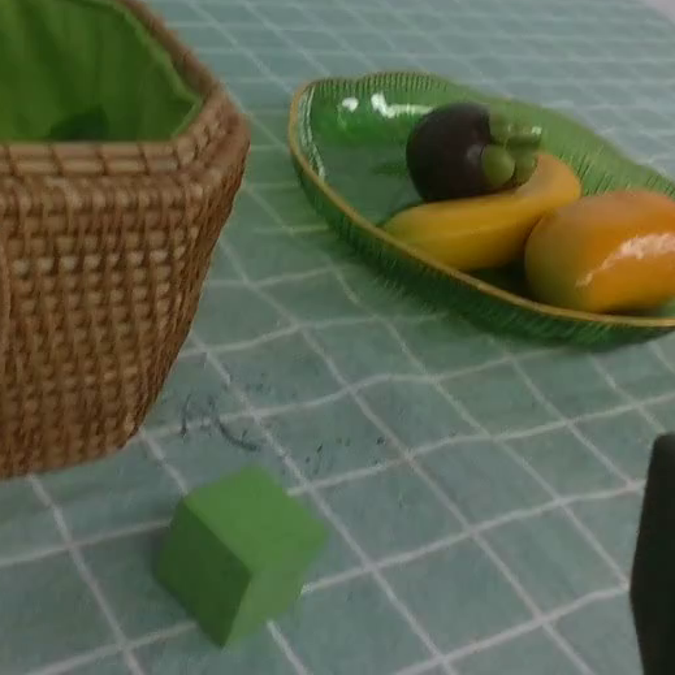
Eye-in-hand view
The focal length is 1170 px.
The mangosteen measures 2.8 in across.
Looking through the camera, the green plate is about 27.1 in away.
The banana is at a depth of 22.7 in.
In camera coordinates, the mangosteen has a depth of 24.3 in.
